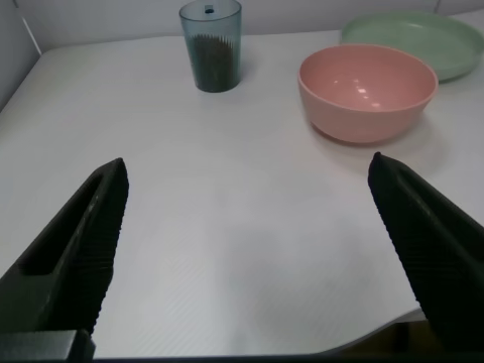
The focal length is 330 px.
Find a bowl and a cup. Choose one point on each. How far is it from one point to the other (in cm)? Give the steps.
Bowl: pixel (367, 91), depth ≈ 42.7 cm
Cup: pixel (212, 45), depth ≈ 43.7 cm
Difference in the image plane ≈ 21.4 cm
Depth difference = 43.7 - 42.7 = 1.0 cm
Distance = sqrt(difference in the image plane^2 + depth difference^2) = sqrt(21.4^2 + 1.0^2) = 21.4 cm
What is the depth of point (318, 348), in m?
0.242
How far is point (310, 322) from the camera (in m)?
0.255
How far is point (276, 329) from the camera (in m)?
0.253
